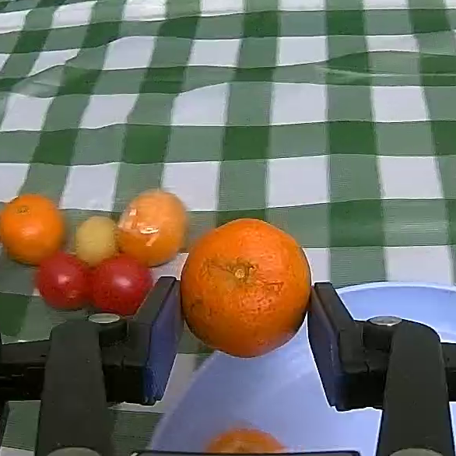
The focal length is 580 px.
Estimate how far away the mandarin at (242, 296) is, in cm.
14.1
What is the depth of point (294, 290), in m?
0.135
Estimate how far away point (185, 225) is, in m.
0.297
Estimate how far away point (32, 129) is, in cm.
36.8
